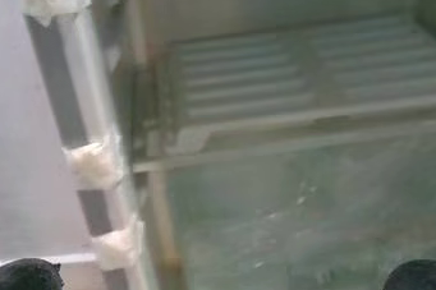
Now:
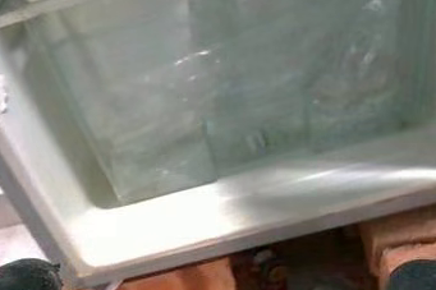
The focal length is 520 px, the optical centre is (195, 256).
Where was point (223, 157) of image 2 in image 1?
[293, 288]
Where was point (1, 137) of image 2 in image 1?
[135, 278]
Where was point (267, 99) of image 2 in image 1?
[345, 247]
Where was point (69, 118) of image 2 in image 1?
[169, 247]
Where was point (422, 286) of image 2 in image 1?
on the gripper
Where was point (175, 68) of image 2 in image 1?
[275, 217]
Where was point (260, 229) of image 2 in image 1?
out of view
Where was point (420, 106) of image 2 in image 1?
out of view
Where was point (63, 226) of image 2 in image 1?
out of view
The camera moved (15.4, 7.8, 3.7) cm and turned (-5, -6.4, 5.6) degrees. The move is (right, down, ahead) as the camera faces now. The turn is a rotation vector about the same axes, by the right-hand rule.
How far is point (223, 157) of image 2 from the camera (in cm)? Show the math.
Same point in image 1: (293, 288)
Lens distortion: small
Corrected for the turn = (293, 288) rotated by (5, 6.4, -5.6) degrees = (355, 230)
Disparity in x = 355 - 223 = 132 px
Pixels from centre = 355 - 195 = 160 px
Depth = (focal length × move right - pixels from centre × move ahead) / disparity = (520 × 15.4 - 160 × 3.7) / 132 = (8008 - 592) / 132 = 7416 / 132 = 56.2 cm
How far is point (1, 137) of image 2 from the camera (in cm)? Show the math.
Same point in image 1: (135, 278)
Lens distortion: small
Corrected for the turn = (135, 278) rotated by (5, 6.4, -5.6) degrees = (194, 236)
Disparity in x = 194 - 1 = 193 px
Pixels from centre = 194 - 195 = -1 px
Depth = (focal length × move right - pixels from centre × move ahead) / disparity = (520 × 15.4 - (-1) × 3.7) / 193 = (8008 - (-3.7)) / 193 = 8011.7 / 193 = 41.5 cm
